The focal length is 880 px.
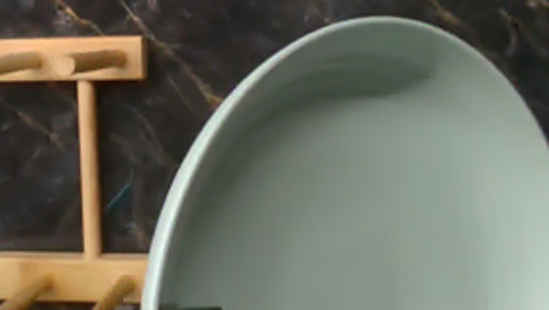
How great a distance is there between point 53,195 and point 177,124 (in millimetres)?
76

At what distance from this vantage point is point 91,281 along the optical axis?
1.470ft

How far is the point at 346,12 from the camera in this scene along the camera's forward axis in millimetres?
432

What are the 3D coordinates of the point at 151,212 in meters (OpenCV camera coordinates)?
(-0.063, 0.030, 0.456)

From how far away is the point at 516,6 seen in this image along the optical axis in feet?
1.403

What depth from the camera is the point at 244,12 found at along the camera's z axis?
0.434 m

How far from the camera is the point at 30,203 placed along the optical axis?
18.03 inches

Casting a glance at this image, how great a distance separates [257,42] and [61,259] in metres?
0.150

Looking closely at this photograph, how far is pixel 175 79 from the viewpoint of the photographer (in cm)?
44.2

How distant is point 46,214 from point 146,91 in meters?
0.085

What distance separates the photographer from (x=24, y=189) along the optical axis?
457 millimetres

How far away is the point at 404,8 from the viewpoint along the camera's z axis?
430 mm

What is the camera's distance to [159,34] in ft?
1.439

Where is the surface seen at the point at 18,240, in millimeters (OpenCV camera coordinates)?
(-135, 46, 462)

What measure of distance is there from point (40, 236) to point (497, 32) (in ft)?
0.822

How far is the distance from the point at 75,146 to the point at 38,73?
44 millimetres

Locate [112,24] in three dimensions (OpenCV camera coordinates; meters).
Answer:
(-0.081, -0.066, 0.439)
